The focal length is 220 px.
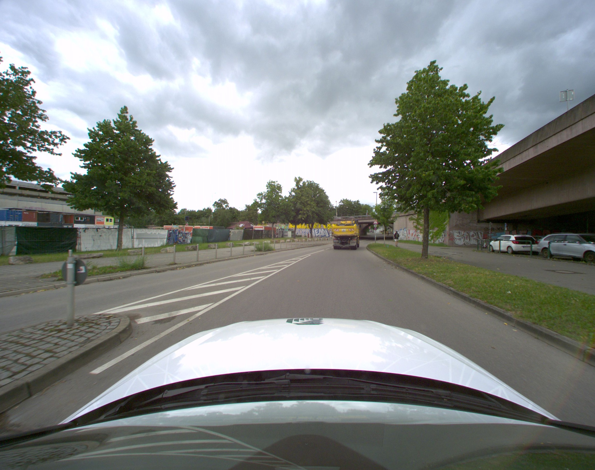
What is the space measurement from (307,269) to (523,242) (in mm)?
16689

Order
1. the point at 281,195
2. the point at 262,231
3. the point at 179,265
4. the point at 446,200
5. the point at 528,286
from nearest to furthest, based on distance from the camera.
the point at 528,286
the point at 446,200
the point at 179,265
the point at 281,195
the point at 262,231

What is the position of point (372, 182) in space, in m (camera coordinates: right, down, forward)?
(3.88, -2.77, 12.12)

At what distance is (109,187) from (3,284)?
32.6 feet

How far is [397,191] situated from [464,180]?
8.72ft

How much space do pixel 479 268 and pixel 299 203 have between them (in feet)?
122

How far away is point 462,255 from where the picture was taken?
15.7 meters

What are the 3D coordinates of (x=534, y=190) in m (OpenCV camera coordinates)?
(19.92, -3.65, 19.02)

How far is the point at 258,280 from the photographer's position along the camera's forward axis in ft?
24.3

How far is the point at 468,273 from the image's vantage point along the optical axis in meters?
7.23

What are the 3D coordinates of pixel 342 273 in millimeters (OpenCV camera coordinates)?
(1624, 1568, 8818)

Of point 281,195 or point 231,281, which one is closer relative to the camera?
point 231,281

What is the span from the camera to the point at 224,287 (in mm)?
6525

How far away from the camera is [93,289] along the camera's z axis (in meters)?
6.07

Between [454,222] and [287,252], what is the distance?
862 inches

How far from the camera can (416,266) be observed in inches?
365

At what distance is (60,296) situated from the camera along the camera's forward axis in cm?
543

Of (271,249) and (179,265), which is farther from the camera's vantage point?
(271,249)

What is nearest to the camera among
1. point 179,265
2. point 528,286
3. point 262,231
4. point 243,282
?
point 528,286

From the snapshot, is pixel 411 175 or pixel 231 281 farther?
pixel 411 175

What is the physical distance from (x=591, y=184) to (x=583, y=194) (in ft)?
2.38

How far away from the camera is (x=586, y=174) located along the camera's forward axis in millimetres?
14635

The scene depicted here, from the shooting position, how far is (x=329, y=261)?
44.0ft
